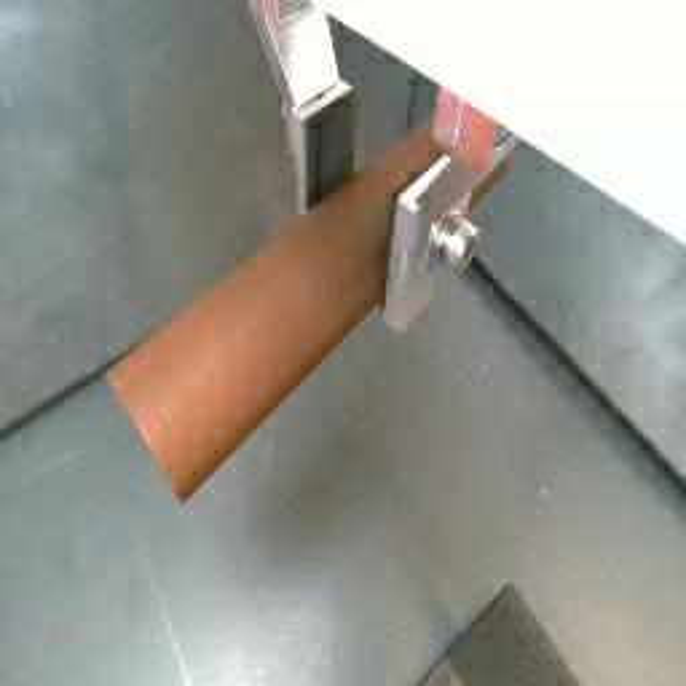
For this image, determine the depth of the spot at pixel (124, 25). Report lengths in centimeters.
24.0 cm
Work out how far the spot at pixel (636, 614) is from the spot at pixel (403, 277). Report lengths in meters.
0.190 m
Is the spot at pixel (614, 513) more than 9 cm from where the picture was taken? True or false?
True
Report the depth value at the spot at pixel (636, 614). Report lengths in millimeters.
205 mm
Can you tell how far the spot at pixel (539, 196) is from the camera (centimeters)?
27.5 cm
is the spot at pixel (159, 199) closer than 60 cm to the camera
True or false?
True
